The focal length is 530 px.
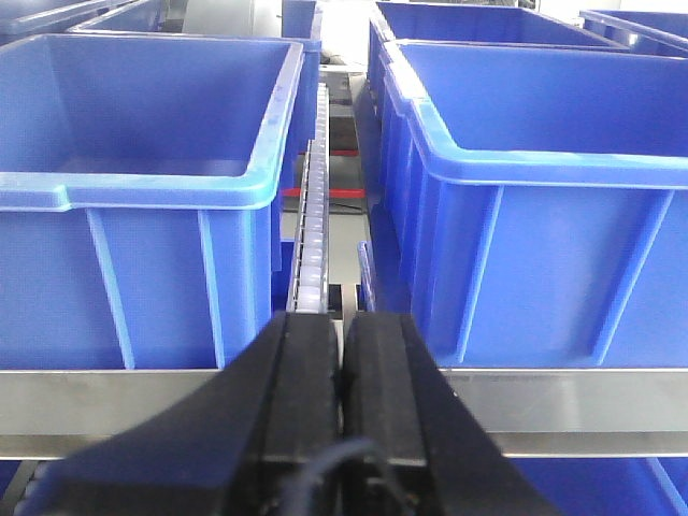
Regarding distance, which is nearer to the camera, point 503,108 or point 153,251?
point 153,251

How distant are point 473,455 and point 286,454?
0.025 meters

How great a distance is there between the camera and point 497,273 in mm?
343

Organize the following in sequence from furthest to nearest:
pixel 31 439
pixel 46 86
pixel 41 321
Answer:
pixel 46 86 > pixel 31 439 > pixel 41 321

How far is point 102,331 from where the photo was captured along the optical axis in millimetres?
362

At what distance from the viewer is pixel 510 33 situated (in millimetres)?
1072

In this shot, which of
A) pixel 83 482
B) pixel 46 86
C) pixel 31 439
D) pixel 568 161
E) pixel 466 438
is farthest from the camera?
pixel 46 86

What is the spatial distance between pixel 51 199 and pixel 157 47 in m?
0.436

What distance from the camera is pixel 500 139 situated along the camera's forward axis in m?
0.709

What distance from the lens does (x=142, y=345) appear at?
371 mm

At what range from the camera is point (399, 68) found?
0.481m

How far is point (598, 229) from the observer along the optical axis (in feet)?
1.073

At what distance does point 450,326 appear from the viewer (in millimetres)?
371

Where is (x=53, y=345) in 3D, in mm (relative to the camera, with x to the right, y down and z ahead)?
(-192, 77, 369)

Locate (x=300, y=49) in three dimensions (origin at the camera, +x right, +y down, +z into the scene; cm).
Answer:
(-3.6, -21.4, 61.9)

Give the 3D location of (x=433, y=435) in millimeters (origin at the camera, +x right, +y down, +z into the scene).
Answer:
(14, 29, 75)

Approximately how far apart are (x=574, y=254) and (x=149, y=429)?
32.0 centimetres

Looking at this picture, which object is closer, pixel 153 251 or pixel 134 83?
pixel 153 251

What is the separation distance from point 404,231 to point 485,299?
0.118 meters

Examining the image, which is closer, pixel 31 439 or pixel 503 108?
pixel 31 439

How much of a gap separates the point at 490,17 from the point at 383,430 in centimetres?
117.2

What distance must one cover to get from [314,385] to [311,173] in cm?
60.2

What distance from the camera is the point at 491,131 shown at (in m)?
0.706
